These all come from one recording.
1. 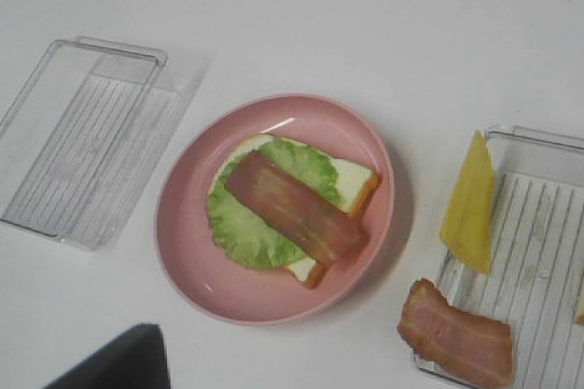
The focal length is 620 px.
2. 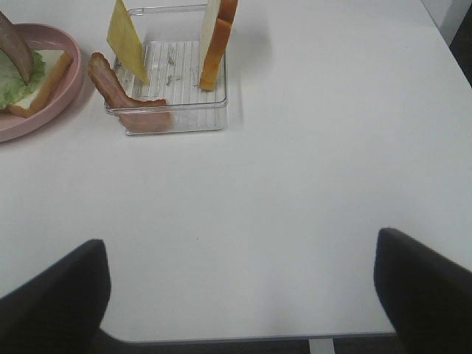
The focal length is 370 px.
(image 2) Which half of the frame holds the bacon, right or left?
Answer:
left
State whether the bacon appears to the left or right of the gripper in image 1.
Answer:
right
